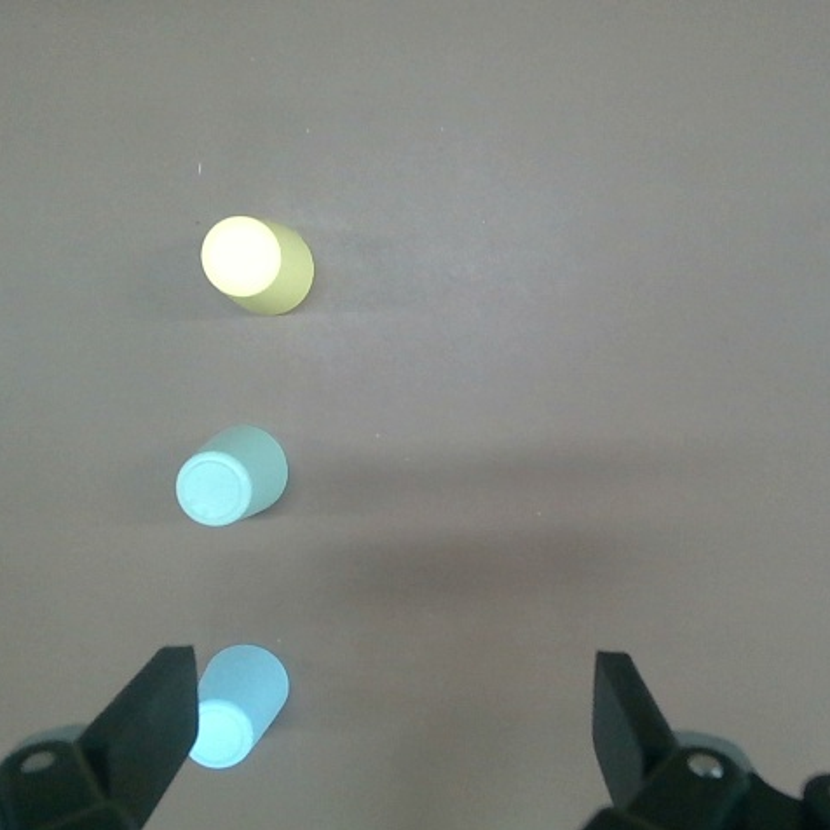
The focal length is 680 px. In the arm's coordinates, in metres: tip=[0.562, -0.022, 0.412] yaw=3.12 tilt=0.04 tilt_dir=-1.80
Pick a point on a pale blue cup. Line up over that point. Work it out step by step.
Pale blue cup: at (236, 478)
Going straight down, the gripper lands at: (426, 452)
Error right in the image ≈ -0.137 m
Error up in the image ≈ -0.006 m
Image right, in the arm's axes = (cos(yaw), sin(yaw)) = (cos(3.12), sin(3.12)) = (-1.000, 0.022)
Image up, in the arm's axes = (-sin(yaw), cos(yaw)) = (-0.022, -1.000)
Move = error right · image right + error up · image up = -0.137 · (-1.000, 0.022) + (-0.006) · (-0.022, -1.000) = (0.137, 0.003) m
New position = tip + move = (0.562, -0.022) + (0.137, 0.003) = (0.699, -0.019) m
Distance to move = √(0.137² + 0.003²) = 0.137 m
Lined up before moving (within 0.02 m)? 0.137 ≥ 0.02, so no
